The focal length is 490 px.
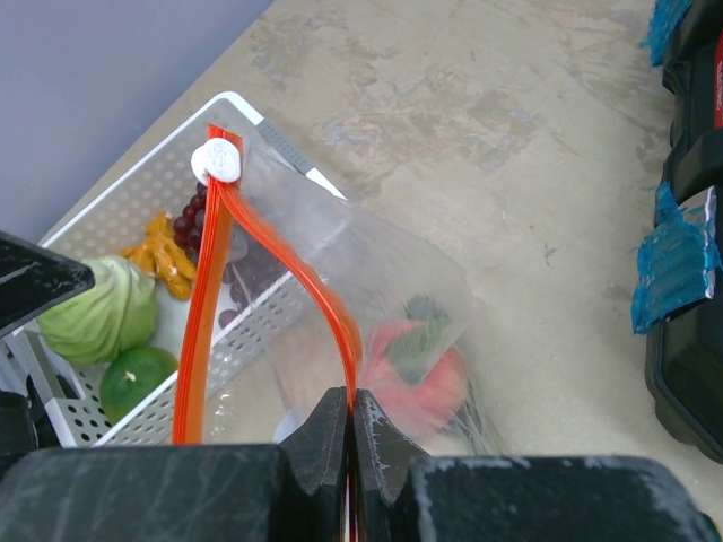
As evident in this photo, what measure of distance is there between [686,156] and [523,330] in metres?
0.175

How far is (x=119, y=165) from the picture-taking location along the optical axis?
59.9 centimetres

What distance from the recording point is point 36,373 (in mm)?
414

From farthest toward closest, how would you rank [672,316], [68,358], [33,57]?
[33,57], [68,358], [672,316]

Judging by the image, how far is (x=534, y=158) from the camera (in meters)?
0.461

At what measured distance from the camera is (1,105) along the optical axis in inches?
20.03

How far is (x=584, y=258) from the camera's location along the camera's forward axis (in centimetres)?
41.5

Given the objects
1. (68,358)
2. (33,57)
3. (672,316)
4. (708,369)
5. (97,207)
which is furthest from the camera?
(33,57)

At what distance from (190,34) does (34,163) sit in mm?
242

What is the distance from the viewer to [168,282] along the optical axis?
0.487m

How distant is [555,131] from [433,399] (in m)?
0.287

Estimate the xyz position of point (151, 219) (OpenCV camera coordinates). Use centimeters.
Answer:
(-22.2, -5.4, 51.7)

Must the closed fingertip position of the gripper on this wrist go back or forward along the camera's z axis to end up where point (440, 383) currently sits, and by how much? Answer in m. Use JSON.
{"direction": "forward", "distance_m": 0.203}

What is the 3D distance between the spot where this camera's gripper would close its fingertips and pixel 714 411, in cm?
21.0

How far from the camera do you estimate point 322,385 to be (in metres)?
0.431

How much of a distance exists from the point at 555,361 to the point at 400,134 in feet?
0.885

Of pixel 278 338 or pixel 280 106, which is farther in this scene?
pixel 280 106

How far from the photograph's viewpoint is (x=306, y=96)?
56.3 cm

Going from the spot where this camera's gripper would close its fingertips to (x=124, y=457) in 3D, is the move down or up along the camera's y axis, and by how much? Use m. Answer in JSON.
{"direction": "up", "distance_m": 0.025}

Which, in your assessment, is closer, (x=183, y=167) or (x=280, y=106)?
(x=183, y=167)

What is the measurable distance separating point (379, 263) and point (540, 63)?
0.270m

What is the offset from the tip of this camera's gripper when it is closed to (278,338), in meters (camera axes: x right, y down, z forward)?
(-0.074, 0.025, 0.308)

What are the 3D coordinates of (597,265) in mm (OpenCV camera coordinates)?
(197, -4, 410)

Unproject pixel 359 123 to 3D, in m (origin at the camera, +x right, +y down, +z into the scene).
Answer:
(-0.002, -0.158, 0.529)

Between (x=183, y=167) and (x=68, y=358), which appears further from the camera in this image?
(x=183, y=167)

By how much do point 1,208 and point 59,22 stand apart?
0.224 m

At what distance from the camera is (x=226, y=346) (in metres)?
0.405
